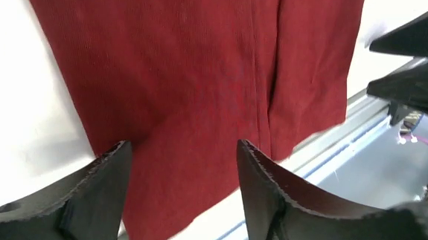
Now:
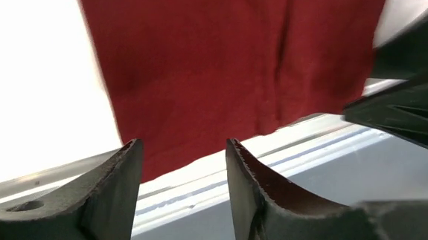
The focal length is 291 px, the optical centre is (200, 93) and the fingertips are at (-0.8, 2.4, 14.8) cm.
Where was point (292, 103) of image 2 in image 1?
[284, 142]
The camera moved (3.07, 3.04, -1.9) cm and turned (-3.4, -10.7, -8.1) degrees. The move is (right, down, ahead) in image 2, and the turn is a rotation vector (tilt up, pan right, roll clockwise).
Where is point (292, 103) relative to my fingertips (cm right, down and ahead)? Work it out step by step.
Same point in image 1: (284, 142)
Lens distortion: small
Corrected for the turn = (284, 142) rotated by (3.4, 10.7, 8.1) degrees = (338, 143)
Parallax in x = 338 - 292 = 46 px
Pixels from centre = 338 - 200 = 138 px
Depth = (focal length × move right - pixels from centre × move ahead) / parallax = (291 × 3.07 - 138 × (-1.9)) / 46 = (893.37 - (-262.2)) / 46 = 1155.57 / 46 = 25.1 cm
Right of the camera = (x - centre x) × depth / focal length = (292 - 200) × 25.1 / 291 = 7.9 cm
Down from the camera = (y - centre y) × depth / focal length = (103 - 93) × 25.1 / 291 = 0.9 cm
From the fingertips = (right, down, depth) - fingertips = (7.9, 0.9, 25.1) - (-0.8, 2.4, 14.8) = (8.7, -1.5, 10.3) cm
If I closed now, would that point be between the fingertips? no
